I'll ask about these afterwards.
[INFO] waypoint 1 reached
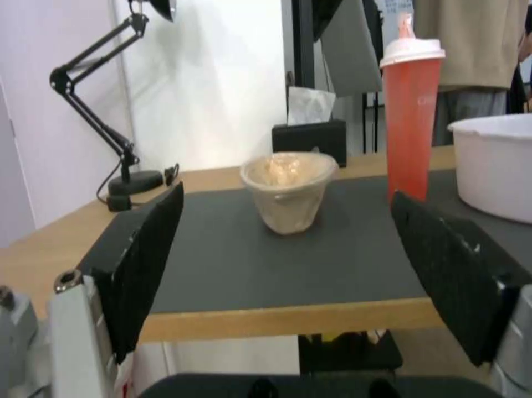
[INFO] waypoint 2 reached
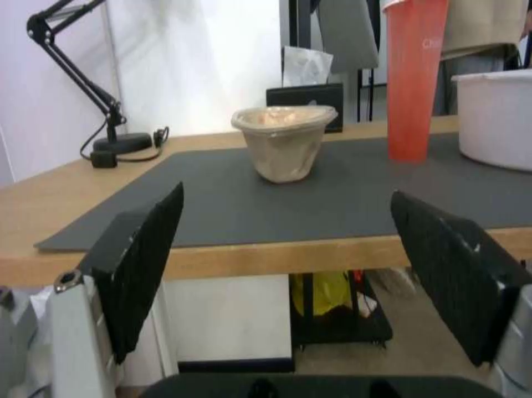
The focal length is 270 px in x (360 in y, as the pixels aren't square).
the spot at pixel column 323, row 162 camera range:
17.9 in.
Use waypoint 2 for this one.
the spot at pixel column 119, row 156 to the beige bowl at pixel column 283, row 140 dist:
20.3 in.
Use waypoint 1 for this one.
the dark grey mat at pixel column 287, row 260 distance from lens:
13.2 in.
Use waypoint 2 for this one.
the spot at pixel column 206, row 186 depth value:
15.4 in.
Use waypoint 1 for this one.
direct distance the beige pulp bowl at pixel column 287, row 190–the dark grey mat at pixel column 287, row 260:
2.6 in.
